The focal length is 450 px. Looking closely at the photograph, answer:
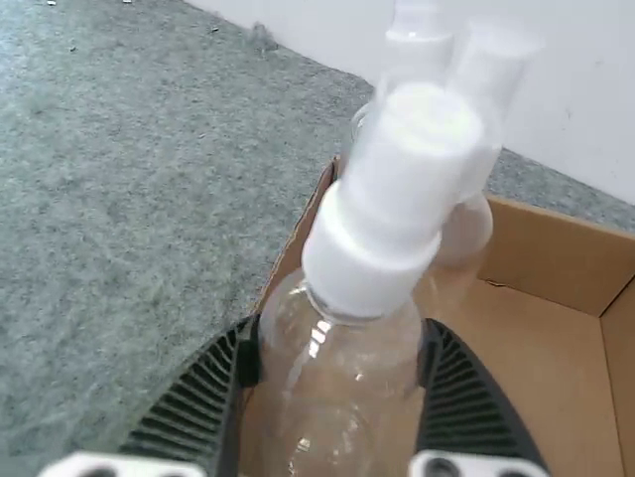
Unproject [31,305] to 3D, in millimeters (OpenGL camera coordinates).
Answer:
(-131, -33, -211)

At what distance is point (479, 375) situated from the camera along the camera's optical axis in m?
0.100

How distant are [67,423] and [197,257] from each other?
0.095 metres

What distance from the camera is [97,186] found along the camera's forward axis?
26.3 centimetres

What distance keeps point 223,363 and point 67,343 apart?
0.132 metres

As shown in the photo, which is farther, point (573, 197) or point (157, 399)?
point (573, 197)

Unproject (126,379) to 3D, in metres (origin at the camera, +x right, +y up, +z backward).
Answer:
(-0.080, -0.062, -0.195)

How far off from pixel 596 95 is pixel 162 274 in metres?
0.324

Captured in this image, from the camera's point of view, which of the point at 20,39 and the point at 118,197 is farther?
the point at 20,39

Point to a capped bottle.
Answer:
(381,229)

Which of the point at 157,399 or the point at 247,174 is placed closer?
the point at 157,399

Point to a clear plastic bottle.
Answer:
[337, 417]

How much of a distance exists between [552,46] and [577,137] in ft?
0.242

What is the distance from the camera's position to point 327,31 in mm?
395

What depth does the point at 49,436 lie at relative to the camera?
0.578 feet

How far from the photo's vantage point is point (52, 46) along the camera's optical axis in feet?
1.174

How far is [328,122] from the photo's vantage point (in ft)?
1.115

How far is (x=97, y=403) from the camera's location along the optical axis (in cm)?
18.7

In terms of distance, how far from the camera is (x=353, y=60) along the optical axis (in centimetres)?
39.9
